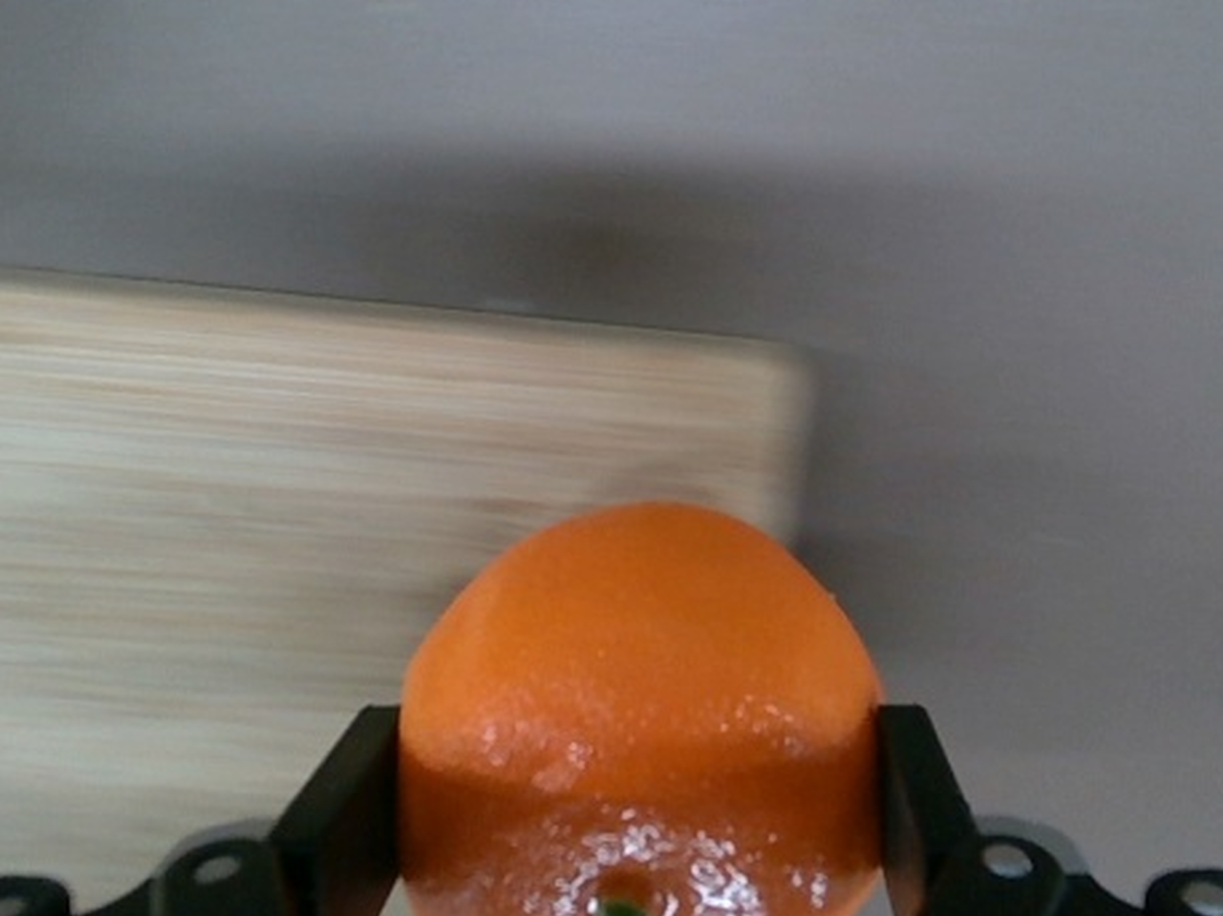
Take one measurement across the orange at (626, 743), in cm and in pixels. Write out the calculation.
Actual size ≈ 6.4 cm
Endpoints: (401, 743), (874, 743)
Size in pixels = 874 - 401 = 473 px
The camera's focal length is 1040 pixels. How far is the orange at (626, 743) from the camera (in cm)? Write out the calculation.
Distance from the camera = focal length · actual size / size in pixels = 1040 · 6.4 / 473 = 14.1 cm
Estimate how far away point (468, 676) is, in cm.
13.8
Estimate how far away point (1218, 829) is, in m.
0.264
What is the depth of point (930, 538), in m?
0.234
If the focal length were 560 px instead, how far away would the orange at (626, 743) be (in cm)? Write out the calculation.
Distance from the camera = focal length · actual size / size in pixels = 560 · 6.4 / 473 = 7.6 cm
